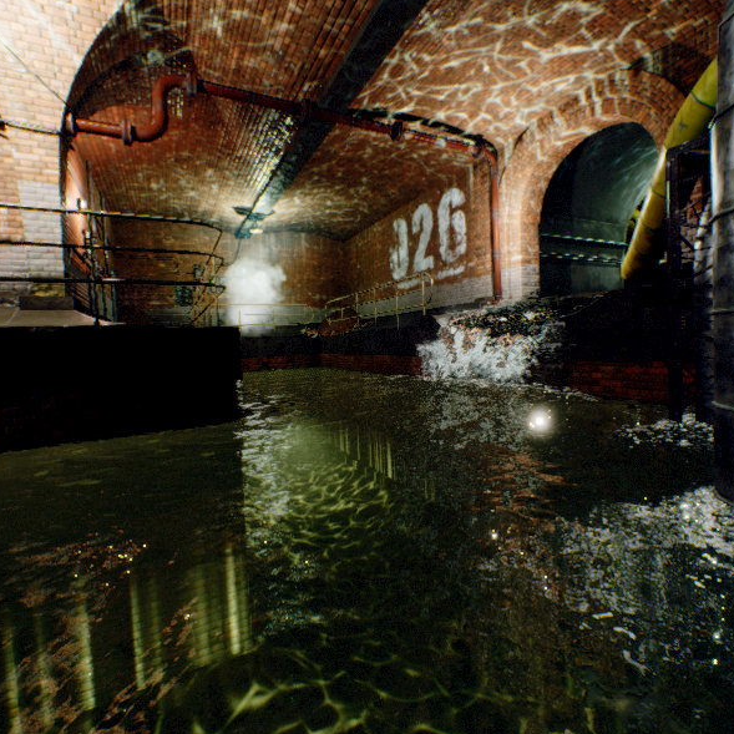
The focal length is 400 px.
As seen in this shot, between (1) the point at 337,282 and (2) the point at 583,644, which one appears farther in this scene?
(1) the point at 337,282

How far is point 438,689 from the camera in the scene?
5547mm

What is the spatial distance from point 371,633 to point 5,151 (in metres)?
9.24

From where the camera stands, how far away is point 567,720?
490 cm

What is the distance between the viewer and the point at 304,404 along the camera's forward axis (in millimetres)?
16027

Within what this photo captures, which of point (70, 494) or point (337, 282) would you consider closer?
point (70, 494)

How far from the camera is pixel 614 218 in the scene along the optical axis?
39.9 ft

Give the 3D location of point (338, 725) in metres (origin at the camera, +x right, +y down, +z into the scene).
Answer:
(-0.34, 4.25, 4.82)

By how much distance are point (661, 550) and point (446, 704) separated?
345 centimetres

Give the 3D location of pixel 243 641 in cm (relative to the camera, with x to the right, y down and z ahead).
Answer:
(-162, 361, 536)

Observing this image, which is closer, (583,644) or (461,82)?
(583,644)

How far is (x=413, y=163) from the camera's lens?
1121 cm

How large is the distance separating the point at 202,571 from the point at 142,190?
38.6 feet

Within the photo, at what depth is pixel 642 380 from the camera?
5214 mm

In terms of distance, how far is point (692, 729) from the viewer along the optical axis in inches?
174

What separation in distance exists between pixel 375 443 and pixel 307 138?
838 centimetres

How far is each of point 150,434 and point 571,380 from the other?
593cm

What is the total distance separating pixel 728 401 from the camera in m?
2.03

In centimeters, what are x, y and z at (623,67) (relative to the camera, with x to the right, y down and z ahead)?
(467, -545, 707)

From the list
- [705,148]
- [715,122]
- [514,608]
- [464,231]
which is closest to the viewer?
[715,122]

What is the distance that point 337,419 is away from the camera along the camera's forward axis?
1511cm

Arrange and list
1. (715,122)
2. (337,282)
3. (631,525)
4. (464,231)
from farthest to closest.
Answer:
(337,282), (464,231), (631,525), (715,122)

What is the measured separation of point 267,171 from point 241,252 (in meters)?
6.64
